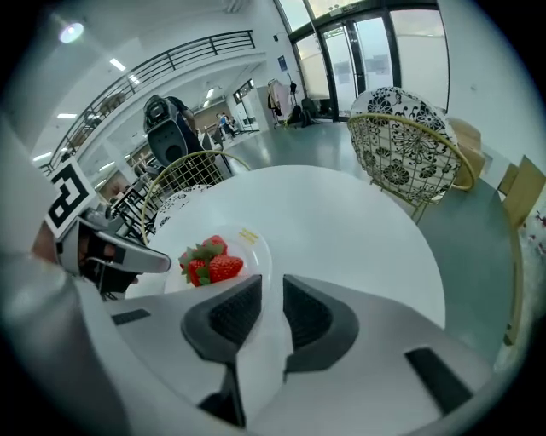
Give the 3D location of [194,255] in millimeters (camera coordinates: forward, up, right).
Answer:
(132, -47, -89)

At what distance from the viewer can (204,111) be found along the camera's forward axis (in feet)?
12.366

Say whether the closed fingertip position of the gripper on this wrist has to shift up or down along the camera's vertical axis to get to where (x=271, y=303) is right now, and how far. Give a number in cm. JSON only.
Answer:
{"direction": "down", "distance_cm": 3.0}

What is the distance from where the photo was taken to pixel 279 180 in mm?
246

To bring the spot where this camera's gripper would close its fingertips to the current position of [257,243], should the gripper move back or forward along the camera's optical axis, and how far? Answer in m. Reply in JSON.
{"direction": "forward", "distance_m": 0.052}

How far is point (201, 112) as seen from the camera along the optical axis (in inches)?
147.68

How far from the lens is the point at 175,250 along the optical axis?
7.77 inches

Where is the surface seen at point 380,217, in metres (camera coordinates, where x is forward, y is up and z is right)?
(0.132, -0.003, 0.135)

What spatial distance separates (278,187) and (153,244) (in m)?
0.304

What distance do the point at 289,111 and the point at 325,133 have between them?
134.6cm

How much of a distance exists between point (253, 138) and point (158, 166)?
10.512 feet

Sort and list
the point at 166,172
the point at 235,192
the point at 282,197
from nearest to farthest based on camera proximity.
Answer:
1. the point at 282,197
2. the point at 235,192
3. the point at 166,172

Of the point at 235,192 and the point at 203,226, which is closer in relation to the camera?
the point at 203,226

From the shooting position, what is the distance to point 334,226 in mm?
145

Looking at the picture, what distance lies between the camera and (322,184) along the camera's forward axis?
20.3cm

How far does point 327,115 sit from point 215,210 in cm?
422.0

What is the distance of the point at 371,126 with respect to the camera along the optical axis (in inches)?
11.16

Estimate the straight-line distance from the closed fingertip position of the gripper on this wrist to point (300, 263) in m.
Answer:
0.043

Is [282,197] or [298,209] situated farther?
[282,197]

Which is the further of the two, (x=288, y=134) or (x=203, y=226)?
(x=288, y=134)

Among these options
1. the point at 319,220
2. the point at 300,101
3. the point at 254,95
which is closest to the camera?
the point at 319,220

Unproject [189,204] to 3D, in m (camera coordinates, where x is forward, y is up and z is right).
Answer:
(0.300, 0.026, -0.211)

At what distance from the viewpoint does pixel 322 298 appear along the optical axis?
6.5 centimetres

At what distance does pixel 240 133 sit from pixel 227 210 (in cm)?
572.0

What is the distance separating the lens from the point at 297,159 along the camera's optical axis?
7.080 ft

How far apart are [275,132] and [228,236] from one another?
167.61 inches

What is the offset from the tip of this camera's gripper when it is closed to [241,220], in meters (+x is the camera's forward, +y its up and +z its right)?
(0.094, 0.045, -0.042)
